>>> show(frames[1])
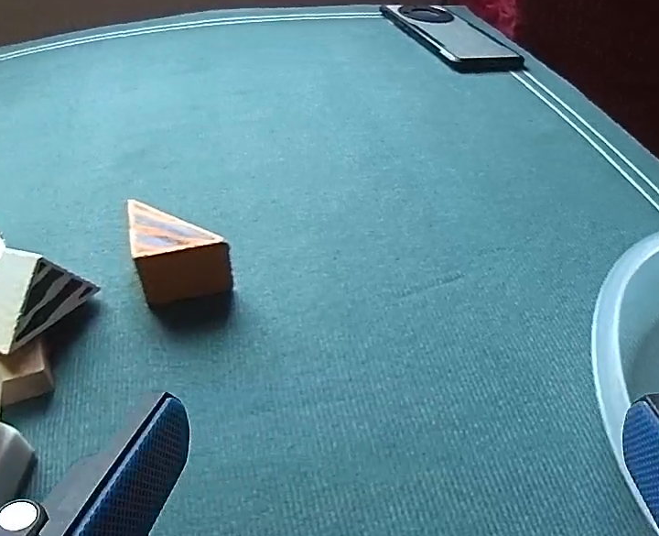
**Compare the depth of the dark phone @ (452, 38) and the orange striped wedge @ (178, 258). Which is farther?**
dark phone

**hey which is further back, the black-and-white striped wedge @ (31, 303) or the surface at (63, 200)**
surface at (63, 200)

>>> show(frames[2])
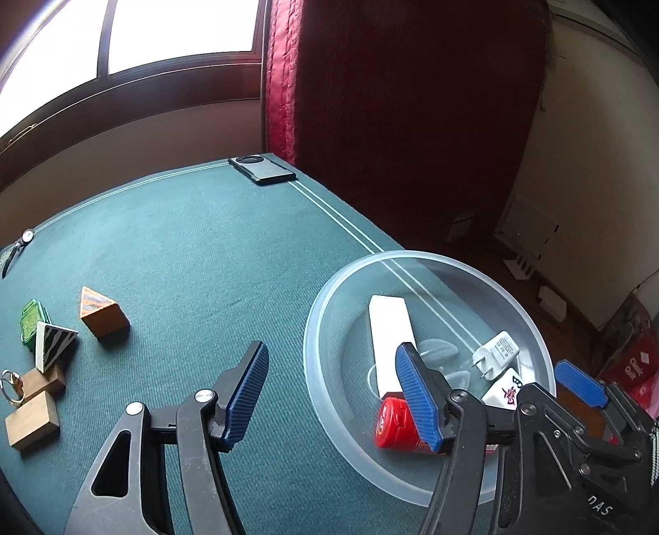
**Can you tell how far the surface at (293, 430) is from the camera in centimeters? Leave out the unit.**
14.1

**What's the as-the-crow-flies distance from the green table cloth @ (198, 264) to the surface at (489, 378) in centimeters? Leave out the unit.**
29.9

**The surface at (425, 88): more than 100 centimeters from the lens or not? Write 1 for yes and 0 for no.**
0

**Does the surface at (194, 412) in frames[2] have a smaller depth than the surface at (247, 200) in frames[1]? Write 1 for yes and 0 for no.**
1

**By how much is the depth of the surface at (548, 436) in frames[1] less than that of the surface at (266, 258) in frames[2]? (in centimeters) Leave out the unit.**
5.5

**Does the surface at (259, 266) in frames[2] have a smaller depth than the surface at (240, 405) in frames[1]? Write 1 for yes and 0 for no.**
0

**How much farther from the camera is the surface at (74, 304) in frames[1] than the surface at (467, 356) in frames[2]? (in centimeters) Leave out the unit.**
3.0

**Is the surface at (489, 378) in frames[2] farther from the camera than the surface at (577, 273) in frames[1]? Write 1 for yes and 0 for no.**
0

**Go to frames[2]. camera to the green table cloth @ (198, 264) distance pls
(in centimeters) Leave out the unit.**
23.7

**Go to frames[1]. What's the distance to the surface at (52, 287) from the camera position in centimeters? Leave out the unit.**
21.6

